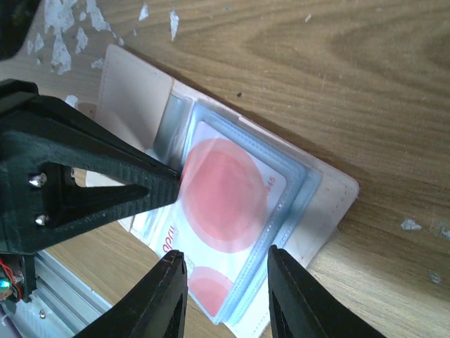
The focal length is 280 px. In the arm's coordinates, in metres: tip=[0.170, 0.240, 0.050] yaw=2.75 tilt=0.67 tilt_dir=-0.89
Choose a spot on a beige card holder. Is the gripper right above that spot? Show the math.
Beige card holder: at (136, 91)
Where the gripper would land: (266, 236)
Error right in the image ~ -0.088 m
Error up in the image ~ 0.069 m
Image right, in the arm's axes = (cos(yaw), sin(yaw)) = (cos(2.75), sin(2.75)) = (-0.924, 0.382)
Image up, in the arm's axes = (-sin(yaw), cos(yaw)) = (-0.382, -0.924)
Move = error right * image right + error up * image up = -0.088 * (-0.924, 0.382) + 0.069 * (-0.382, -0.924) = (0.055, -0.097) m
New position = tip + move = (0.170, 0.240) + (0.055, -0.097) = (0.225, 0.143) m
Distance to move = sqrt(0.055**2 + (-0.097)**2) = 0.112 m
Lined up (within 0.02 m)? 0.112 >= 0.02, so no
